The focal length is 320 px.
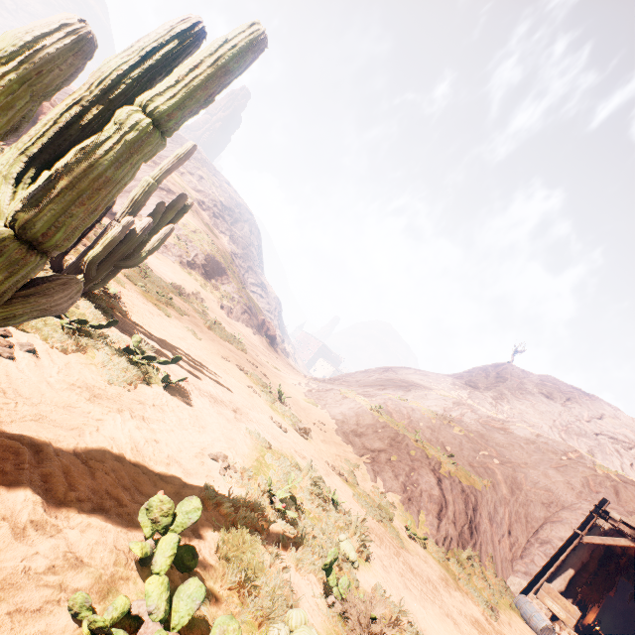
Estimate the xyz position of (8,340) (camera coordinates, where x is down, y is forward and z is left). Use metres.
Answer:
(0.25, 3.34, 3.25)

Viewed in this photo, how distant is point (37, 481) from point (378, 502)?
9.83 m

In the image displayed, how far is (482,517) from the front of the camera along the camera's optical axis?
12.8 meters

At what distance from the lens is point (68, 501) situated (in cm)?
226

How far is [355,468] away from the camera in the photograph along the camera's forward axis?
39.0 feet

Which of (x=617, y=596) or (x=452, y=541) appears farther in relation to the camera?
(x=617, y=596)

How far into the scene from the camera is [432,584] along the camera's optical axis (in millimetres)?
7035

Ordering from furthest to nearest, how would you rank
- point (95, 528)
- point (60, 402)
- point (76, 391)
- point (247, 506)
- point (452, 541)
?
point (452, 541), point (247, 506), point (76, 391), point (60, 402), point (95, 528)

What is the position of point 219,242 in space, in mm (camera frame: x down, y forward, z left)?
(-12785, 54188, 16680)

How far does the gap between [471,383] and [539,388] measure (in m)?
7.83

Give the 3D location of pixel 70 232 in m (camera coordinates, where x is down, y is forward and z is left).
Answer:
(-0.56, 2.11, 1.64)

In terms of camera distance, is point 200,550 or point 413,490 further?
point 413,490

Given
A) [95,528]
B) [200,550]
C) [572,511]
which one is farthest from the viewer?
[572,511]

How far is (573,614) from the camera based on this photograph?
1040 cm

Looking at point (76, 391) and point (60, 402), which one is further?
point (76, 391)

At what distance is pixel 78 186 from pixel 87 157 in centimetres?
20

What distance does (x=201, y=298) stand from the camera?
89.9 feet

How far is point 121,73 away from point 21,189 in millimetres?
1050

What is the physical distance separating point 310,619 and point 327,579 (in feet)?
1.56

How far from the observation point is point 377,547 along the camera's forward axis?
6.54 m

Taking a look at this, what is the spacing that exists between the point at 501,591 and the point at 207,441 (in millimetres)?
12224

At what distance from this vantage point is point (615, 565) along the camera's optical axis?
41.5ft

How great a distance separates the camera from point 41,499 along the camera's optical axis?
6.79ft
